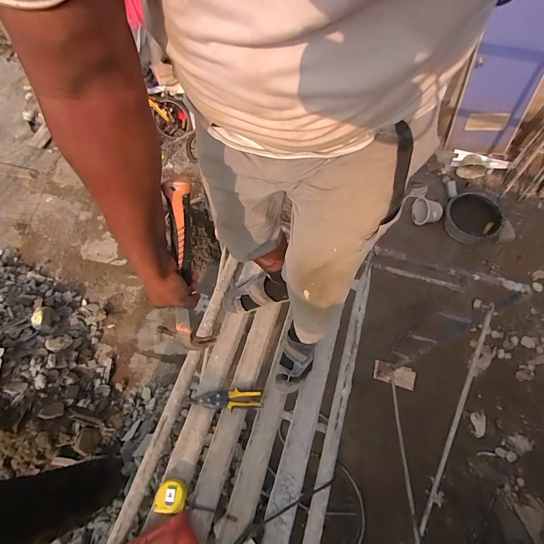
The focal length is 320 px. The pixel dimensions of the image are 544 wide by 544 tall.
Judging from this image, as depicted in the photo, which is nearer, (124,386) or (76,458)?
(76,458)

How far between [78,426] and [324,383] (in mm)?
2160

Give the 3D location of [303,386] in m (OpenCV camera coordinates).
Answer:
(0.095, 0.349, 0.975)

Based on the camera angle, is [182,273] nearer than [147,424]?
Yes

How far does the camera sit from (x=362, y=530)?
2131 mm

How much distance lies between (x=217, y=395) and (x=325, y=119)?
2.800 feet

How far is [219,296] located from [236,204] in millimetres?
538

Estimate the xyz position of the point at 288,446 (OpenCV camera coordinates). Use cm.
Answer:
(4.8, 49.5, 90.6)

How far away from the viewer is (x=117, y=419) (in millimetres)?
2401

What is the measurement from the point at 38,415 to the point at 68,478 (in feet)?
2.234

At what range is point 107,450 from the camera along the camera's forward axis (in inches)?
89.71

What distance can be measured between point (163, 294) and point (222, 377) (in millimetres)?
606

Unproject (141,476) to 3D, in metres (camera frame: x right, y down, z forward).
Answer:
(-0.355, 0.552, 0.864)

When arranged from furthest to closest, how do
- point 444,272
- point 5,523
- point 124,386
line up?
point 124,386, point 5,523, point 444,272

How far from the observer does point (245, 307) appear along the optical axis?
105.9 centimetres

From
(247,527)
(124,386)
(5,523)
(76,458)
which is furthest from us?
(124,386)

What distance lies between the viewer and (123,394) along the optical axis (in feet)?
8.257

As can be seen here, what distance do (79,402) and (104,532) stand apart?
88.1 cm

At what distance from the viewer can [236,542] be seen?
81.0 centimetres

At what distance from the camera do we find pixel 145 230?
1.313 feet

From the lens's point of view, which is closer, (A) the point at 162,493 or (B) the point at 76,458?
(A) the point at 162,493

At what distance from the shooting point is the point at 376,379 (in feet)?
8.525

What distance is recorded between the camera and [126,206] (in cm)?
36.2
